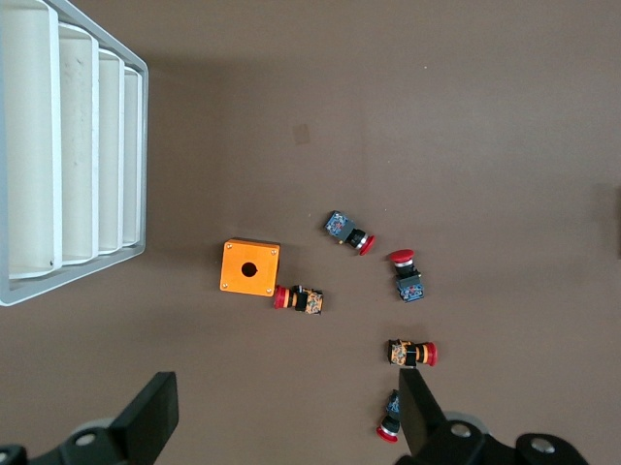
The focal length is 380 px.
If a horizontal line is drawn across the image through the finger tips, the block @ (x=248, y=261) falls above it.
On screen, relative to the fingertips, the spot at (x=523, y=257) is higher.
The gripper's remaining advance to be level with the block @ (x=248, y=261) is 37 centimetres.
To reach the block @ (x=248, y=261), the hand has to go left.
